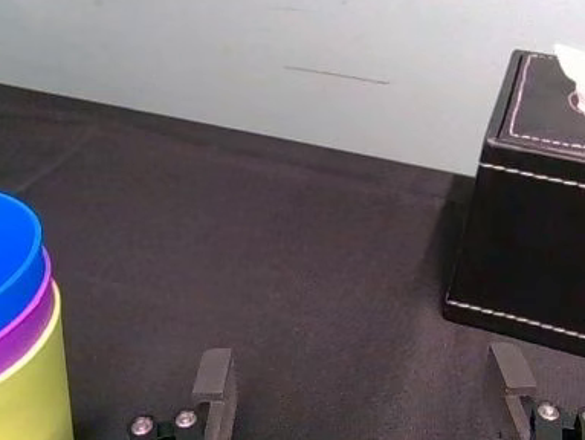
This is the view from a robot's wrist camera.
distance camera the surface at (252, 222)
about 34.9 centimetres
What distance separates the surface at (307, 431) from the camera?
about 23.1 centimetres
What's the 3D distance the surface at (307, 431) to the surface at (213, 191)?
about 18.3 centimetres
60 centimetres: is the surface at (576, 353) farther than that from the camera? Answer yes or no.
no
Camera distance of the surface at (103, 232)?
about 33.6 centimetres
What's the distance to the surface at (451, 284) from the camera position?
about 27.3 centimetres
